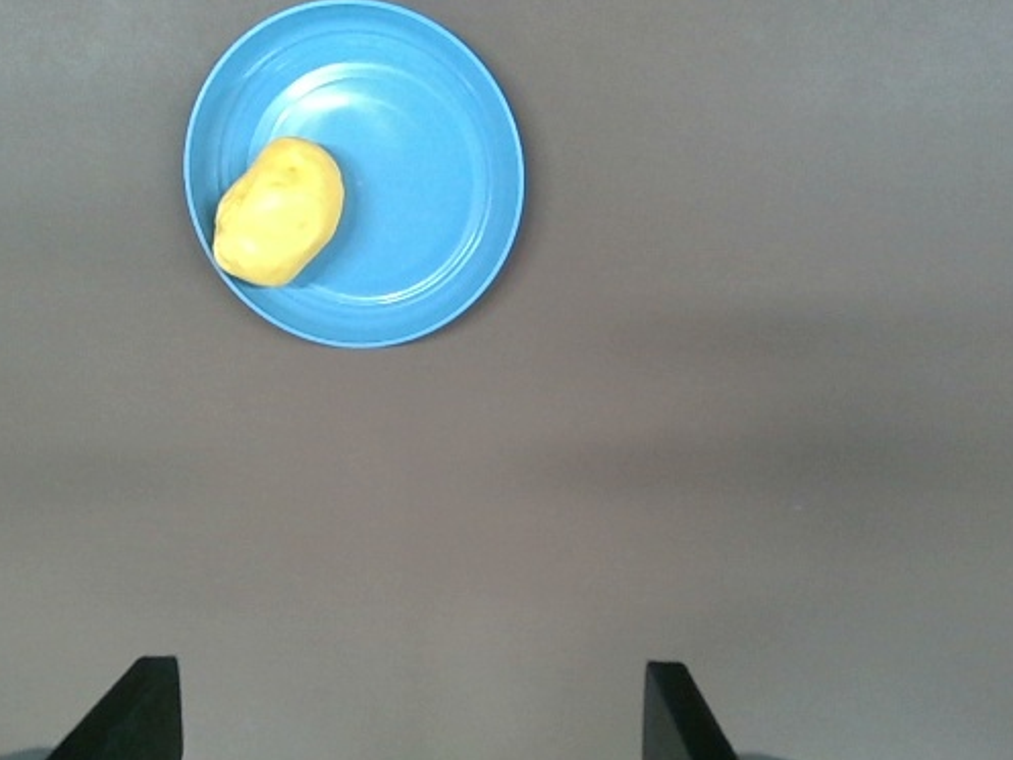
how far away is the plate at (365,78) from the camera in this shot
Report lengths in inches. No need to be exact.
18 inches

how far away is the potato from the camera in this shot
Report lengths in inches. No need to be exact.
17 inches

Sanity check: how long is the potato really (inches)? No need to be exact.
4 inches

1 inch of clearance, enough for the potato?
no

